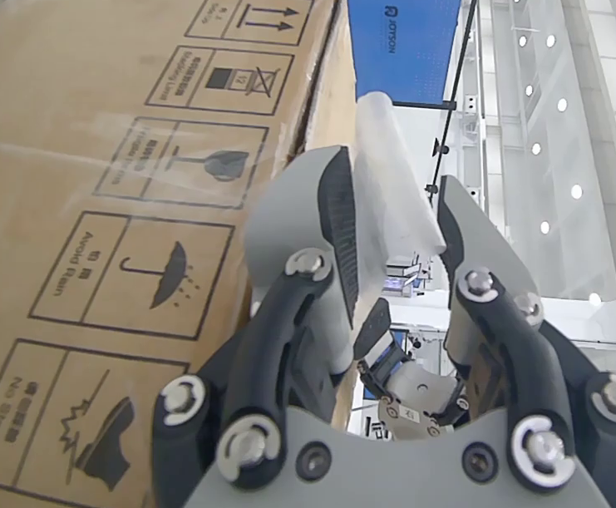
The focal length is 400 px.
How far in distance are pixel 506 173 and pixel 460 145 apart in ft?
4.54

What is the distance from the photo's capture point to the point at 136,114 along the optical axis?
5.88 inches

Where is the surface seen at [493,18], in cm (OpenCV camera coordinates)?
(518.9, -672.6, 972.7)

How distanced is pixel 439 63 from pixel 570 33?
9207 millimetres

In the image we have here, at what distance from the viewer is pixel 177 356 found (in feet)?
0.37

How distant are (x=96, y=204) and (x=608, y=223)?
32.159 feet

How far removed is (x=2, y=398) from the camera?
0.378 feet

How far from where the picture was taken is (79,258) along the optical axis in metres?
0.13

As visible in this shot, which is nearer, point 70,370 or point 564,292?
point 70,370

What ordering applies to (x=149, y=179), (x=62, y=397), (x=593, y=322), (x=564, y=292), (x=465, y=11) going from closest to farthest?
(x=62, y=397), (x=149, y=179), (x=465, y=11), (x=593, y=322), (x=564, y=292)

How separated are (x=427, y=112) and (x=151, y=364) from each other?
335.2cm

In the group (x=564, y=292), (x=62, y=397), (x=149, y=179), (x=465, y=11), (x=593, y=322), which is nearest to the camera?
(x=62, y=397)

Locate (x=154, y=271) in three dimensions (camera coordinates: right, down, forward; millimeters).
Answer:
(-42, 4, 123)

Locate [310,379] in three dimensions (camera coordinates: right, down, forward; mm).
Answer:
(1, 25, 86)

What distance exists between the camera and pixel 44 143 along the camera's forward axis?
149 mm

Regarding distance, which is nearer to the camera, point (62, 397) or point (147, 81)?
point (62, 397)

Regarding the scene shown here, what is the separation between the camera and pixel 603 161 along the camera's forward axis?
7632 millimetres

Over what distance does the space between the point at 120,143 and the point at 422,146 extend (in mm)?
3680

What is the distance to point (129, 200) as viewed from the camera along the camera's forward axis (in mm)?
134

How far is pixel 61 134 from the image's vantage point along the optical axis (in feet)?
0.49

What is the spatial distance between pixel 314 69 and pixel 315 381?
12.2 centimetres

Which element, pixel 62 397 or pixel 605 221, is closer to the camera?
pixel 62 397

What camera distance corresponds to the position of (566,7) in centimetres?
843.3
